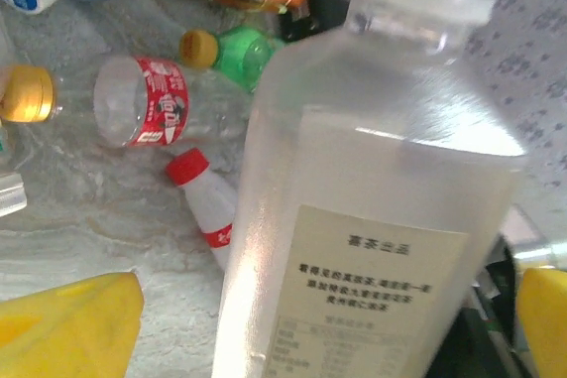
From the camera's viewpoint, on which side of the white-label bottle at (384, 165) is the white-labelled bottle at (212, 199) located: right or left?
Answer:
left
In a camera frame with z pointing forward, is the z-offset from the white-labelled bottle at (212, 199) to the white-label bottle at (384, 165) positive or negative?
Answer:
negative
If a background remover erased everything farther away than the nearer of the white-label bottle at (384, 165) and the white-labelled bottle at (212, 199), would the white-label bottle at (384, 165) survive?
Answer:
yes
Which of left or right would make the claim 'the white-labelled bottle at (212, 199) isn't on the gripper's ___' the truth, judging by the camera view?
Answer:
right
